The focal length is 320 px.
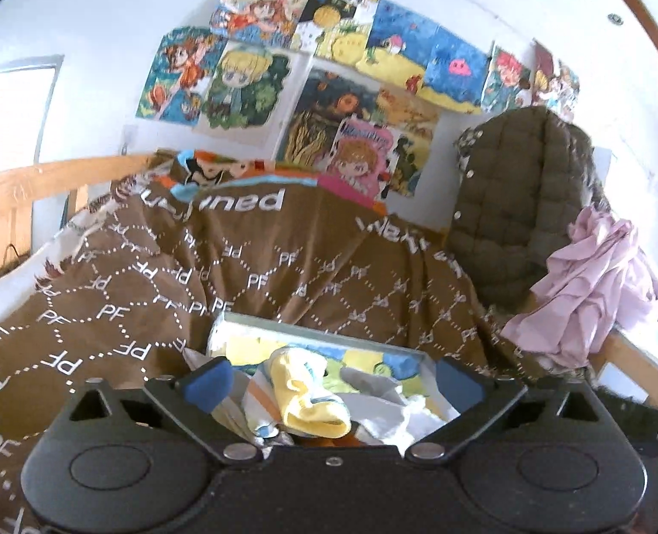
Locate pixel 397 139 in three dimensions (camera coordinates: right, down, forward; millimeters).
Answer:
(247, -468, 1086)

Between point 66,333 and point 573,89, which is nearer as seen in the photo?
point 66,333

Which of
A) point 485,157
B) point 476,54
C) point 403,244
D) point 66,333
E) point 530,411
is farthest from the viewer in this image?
point 476,54

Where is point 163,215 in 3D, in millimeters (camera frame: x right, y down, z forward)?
(-338, -108, 586)

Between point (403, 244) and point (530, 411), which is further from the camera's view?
point (403, 244)

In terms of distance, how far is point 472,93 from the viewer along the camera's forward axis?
3.456ft

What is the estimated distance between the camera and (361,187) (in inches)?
43.83

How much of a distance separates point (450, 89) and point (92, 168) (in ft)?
3.912

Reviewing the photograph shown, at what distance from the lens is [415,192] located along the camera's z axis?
116.4 centimetres

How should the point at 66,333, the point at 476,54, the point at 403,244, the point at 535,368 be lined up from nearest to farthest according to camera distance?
the point at 66,333 → the point at 535,368 → the point at 403,244 → the point at 476,54

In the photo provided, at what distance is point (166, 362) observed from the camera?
274mm

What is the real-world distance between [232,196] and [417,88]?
0.821m

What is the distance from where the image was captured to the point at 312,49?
0.932 m

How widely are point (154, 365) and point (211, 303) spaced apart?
21.8 centimetres

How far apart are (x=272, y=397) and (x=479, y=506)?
24.7 cm

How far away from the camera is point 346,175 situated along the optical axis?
1.093 metres

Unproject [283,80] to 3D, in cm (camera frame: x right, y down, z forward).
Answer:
(-15.9, -64.5, 96.0)

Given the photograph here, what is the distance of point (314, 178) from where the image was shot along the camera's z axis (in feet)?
2.509

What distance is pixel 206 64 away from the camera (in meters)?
0.891

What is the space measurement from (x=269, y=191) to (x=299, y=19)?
73.9cm

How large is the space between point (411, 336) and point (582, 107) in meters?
1.658

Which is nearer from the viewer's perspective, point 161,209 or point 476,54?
point 161,209

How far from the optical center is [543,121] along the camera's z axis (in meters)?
0.729
